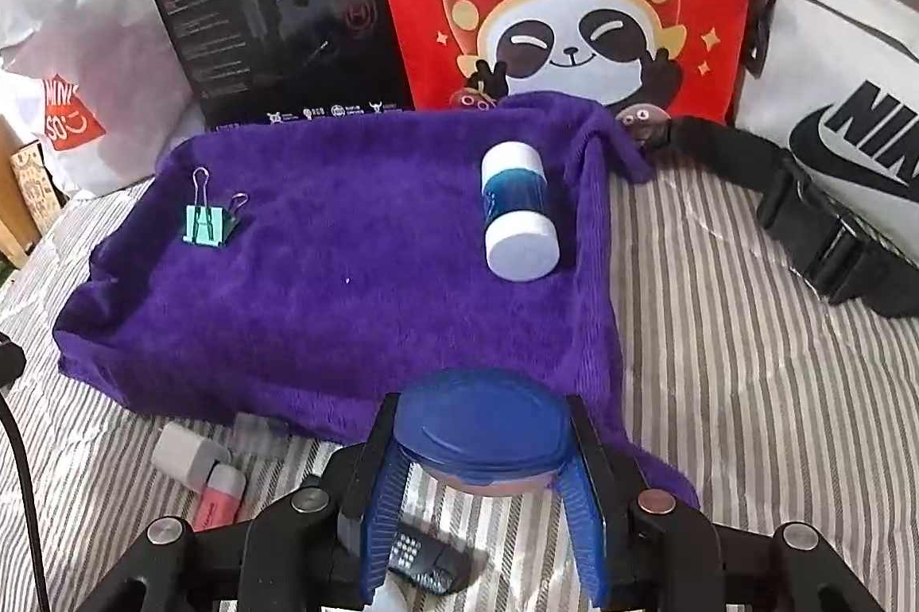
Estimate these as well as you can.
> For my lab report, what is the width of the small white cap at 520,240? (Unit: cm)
3.4
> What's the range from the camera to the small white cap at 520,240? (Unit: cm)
22.8
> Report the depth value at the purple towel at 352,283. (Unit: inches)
10.4
